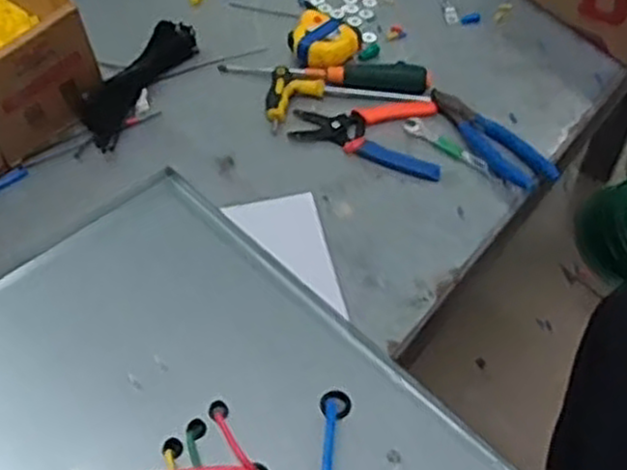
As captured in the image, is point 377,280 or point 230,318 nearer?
point 230,318

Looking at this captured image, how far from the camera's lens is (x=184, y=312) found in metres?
0.543

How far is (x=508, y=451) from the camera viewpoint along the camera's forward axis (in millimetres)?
1016

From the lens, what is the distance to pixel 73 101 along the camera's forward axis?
767 millimetres

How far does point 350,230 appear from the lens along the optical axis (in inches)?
27.33

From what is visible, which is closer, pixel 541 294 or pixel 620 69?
pixel 620 69

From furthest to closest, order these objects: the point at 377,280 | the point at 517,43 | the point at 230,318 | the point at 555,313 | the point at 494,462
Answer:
the point at 555,313 → the point at 517,43 → the point at 377,280 → the point at 230,318 → the point at 494,462

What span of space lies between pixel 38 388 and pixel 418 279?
31.4 cm

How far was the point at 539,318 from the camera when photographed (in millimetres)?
1162

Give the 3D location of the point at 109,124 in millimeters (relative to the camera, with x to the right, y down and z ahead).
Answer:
(-205, -112, 775)

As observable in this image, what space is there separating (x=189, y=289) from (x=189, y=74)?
14.04 inches

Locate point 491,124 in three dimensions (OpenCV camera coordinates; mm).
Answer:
(181, -113, 764)

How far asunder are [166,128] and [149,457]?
39.3cm

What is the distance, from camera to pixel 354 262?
2.196ft

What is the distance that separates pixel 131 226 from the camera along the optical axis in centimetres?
58.4

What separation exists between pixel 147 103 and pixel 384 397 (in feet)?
1.454

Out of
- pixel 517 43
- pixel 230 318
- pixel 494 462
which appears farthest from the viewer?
pixel 517 43

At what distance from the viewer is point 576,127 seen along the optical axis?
79.3 centimetres

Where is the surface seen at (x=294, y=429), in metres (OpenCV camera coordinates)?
(-0.012, 0.124, 0.495)

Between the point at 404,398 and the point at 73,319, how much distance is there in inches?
9.08

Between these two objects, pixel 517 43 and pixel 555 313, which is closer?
pixel 517 43

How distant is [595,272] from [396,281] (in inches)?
26.81

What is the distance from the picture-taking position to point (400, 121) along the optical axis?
2.570ft
